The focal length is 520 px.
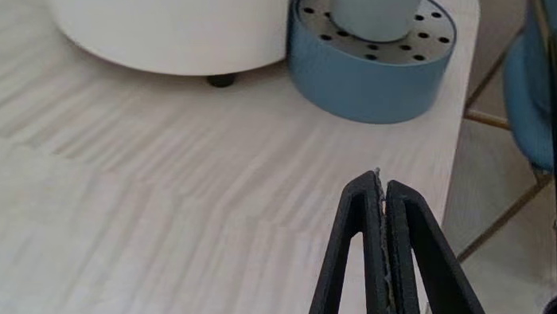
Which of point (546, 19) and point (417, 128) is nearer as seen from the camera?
point (417, 128)

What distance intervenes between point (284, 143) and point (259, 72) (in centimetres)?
8.2

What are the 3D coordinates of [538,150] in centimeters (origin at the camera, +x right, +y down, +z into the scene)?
(49.5, -1.4, 94.5)

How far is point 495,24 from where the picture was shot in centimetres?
137.3

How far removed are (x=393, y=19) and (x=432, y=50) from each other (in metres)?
0.037

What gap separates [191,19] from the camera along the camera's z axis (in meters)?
0.351

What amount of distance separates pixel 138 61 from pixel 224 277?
173mm

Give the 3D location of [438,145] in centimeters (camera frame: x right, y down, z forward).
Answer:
(11.6, -0.8, 36.9)

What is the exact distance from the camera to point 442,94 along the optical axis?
41.3cm

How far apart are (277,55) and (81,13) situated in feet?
0.437

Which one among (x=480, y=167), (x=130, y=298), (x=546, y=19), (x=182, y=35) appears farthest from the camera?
(x=480, y=167)

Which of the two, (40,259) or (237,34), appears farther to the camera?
(237,34)

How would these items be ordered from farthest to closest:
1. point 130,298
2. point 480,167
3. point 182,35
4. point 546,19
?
point 480,167 → point 546,19 → point 182,35 → point 130,298

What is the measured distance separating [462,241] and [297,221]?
3.351 feet

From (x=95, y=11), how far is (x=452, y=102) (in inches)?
10.41

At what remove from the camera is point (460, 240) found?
122.0 cm

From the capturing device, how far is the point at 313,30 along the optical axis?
370 millimetres

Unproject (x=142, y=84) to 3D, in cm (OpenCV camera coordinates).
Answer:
(-9.9, -5.2, 40.0)

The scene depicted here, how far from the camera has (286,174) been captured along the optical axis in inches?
13.44

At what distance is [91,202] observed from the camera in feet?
1.039

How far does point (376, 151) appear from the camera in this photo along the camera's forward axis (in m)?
0.360

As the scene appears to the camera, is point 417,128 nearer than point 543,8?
Yes

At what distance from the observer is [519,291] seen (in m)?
1.122
